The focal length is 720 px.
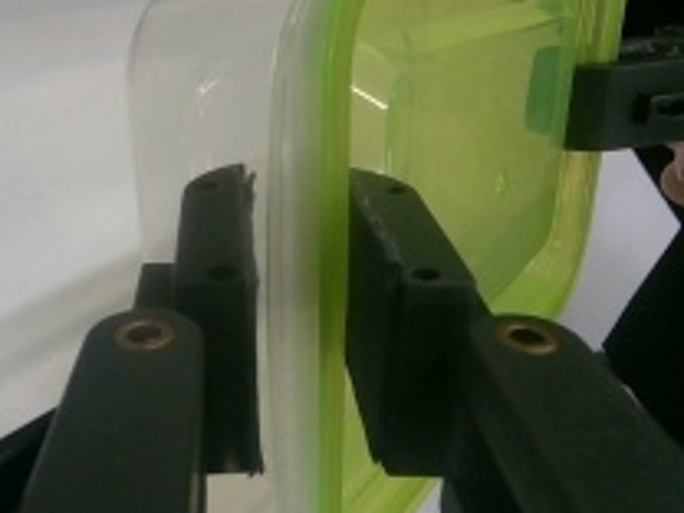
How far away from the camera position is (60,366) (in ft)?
0.591

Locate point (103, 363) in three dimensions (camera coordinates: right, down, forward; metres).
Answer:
(-0.024, 0.011, 0.068)

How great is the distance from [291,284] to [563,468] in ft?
0.163

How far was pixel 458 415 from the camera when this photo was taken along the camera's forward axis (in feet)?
0.274

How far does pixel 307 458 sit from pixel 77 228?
0.391ft

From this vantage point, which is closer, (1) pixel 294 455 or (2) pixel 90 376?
(2) pixel 90 376

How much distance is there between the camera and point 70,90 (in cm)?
21.5

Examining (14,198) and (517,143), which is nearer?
(14,198)

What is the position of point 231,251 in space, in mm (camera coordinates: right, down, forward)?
(-14, -1, 87)

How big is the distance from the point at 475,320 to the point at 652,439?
0.079 feet

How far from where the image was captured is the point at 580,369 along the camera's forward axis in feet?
0.245

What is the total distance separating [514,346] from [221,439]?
0.111 ft

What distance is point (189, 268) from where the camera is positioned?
0.274ft

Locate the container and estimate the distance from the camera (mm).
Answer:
(455, 113), 198 mm

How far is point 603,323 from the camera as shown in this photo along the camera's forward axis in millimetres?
401

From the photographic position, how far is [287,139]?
0.317 feet

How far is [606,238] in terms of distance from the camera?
0.442m
